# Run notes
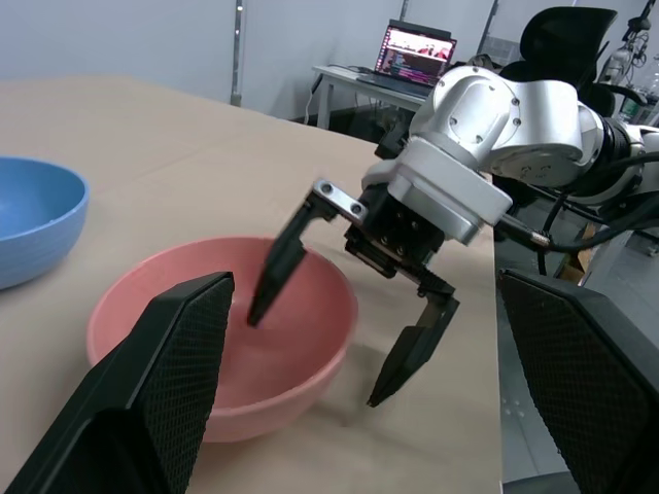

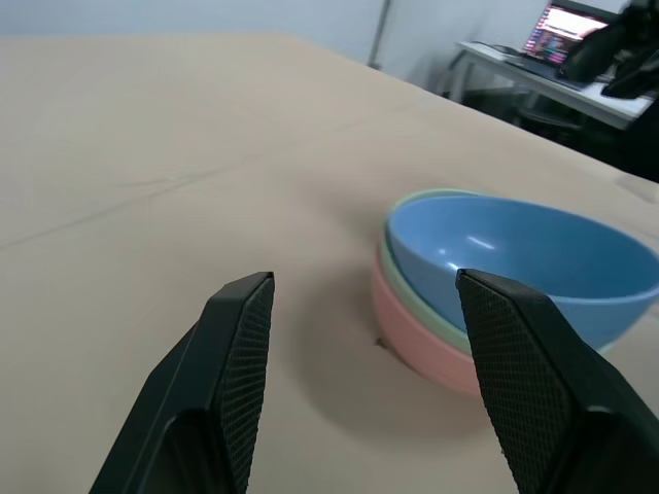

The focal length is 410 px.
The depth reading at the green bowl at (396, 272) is 21.1 centimetres.
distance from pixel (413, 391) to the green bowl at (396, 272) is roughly 7.5 centimetres
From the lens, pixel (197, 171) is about 37.5 centimetres away.
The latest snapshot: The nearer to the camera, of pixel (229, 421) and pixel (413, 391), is pixel (229, 421).
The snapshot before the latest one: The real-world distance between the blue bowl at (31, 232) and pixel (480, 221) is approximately 26.7 centimetres.
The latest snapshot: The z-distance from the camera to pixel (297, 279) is 28.7 centimetres.
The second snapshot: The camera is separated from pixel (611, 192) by 57.6 centimetres.
